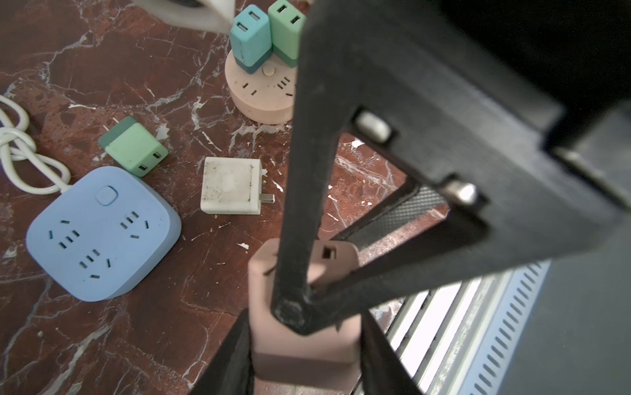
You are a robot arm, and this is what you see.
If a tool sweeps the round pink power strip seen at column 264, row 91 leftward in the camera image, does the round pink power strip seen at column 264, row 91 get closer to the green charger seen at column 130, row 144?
yes
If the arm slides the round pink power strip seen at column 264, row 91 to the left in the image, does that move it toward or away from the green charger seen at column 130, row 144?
toward
